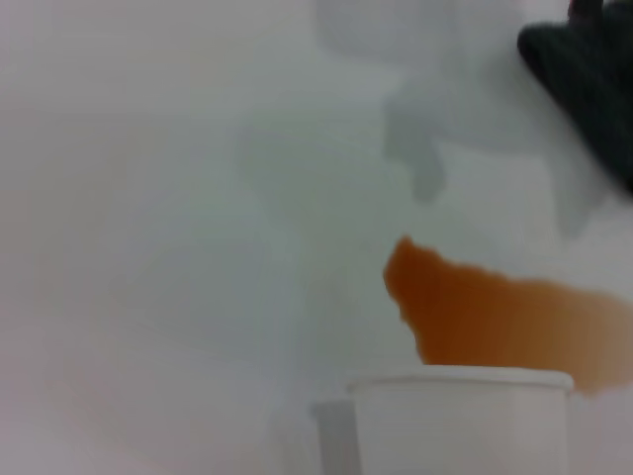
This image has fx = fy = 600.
Query: please estimate depth for the spot at pixel (307,334)
Result: Approx. 24.6 cm.
Query: Q: distance between the spot at pixel (307,334) and the spot at pixel (508,158)?
Result: Approx. 12.9 cm.
Query: distance from camera to the spot at pixel (144,86)?
Result: Approx. 31.8 cm.
